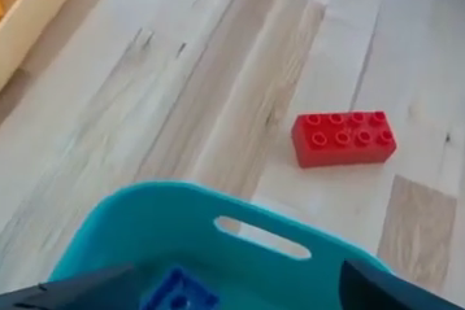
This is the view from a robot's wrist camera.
1. From the camera's view, to sweep the small red block located at (x=335, y=138) away from the gripper, do you sweep to the left?
[A] yes
[B] no
[B]
2. If the gripper ignored the item closer to the image's bottom edge, which of the blue block located at (x=179, y=306) or the small red block located at (x=335, y=138) would it pick?
[A] the blue block
[B] the small red block
[B]
3. If the robot collected items in top-down order as shown in the photo, which of the small red block located at (x=335, y=138) or the blue block located at (x=179, y=306) would be collected later?
[A] the small red block
[B] the blue block
[B]
4. If I tell the robot to shift its gripper rightward in the camera frame, will that help it reach the small red block located at (x=335, y=138)?
[A] no
[B] yes
[B]
